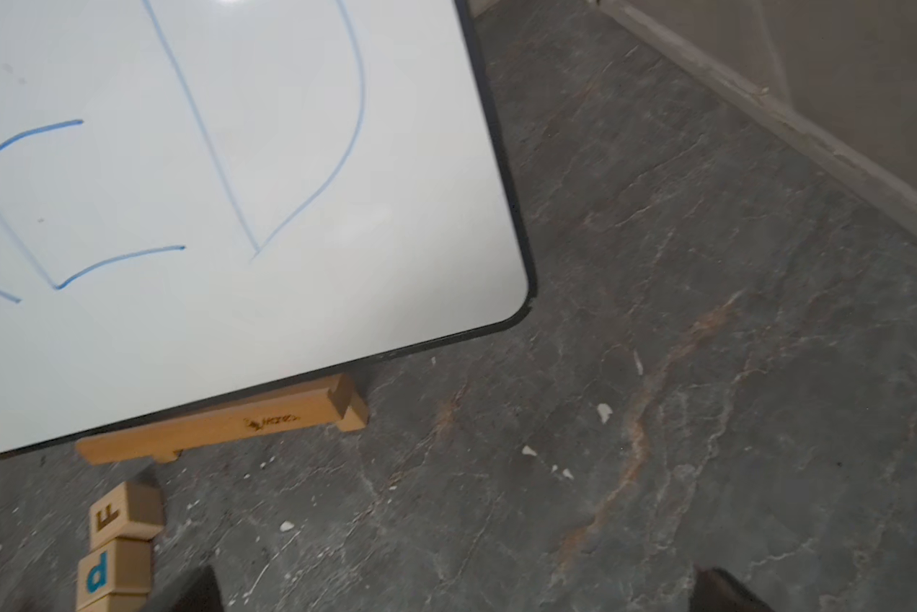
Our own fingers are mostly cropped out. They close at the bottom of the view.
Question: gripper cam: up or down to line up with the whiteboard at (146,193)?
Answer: up

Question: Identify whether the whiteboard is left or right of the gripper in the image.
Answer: left

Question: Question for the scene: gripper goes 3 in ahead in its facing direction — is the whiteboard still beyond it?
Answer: Yes

